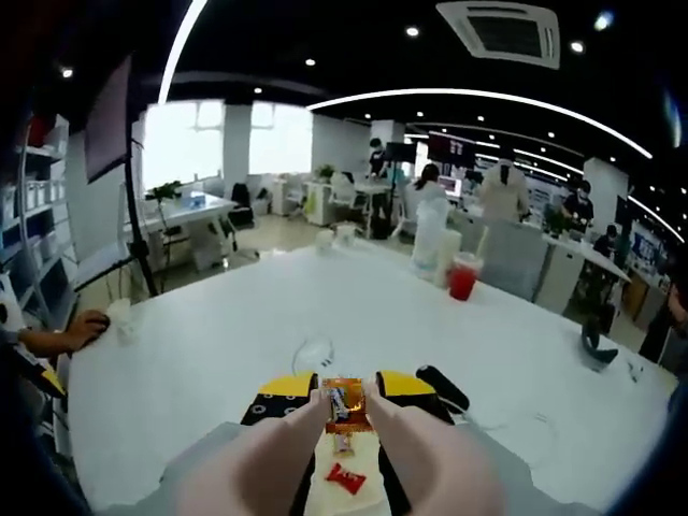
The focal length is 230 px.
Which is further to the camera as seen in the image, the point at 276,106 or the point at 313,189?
the point at 276,106

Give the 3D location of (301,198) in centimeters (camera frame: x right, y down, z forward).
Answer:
(-90.5, -133.0, 424.0)

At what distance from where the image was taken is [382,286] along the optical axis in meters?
0.663

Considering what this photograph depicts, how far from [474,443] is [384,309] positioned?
524 mm

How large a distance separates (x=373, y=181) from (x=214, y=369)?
4.268 meters

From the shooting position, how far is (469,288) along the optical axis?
58.6cm

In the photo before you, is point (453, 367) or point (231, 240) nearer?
point (453, 367)

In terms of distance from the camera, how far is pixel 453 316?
0.535 meters

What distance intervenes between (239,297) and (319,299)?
22.0 centimetres

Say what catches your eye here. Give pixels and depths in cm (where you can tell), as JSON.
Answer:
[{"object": "red drink cup", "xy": [462, 280], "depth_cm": 58.3}, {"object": "small orange snack packet", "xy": [345, 407], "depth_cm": 10.9}, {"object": "red packet", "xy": [346, 481]}, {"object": "cream container", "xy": [323, 497]}, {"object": "clear glass", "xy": [312, 353]}]

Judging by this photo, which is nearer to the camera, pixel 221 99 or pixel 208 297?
pixel 208 297

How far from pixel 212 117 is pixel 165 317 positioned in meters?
4.812

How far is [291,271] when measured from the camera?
712 millimetres

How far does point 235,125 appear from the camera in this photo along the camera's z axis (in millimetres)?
3707

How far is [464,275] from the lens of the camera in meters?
0.576

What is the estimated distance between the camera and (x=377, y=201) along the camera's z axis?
3855 millimetres

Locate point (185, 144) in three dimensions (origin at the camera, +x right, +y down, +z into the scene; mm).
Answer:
(-3161, -2375, 3108)

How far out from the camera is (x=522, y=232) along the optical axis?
1.161 metres
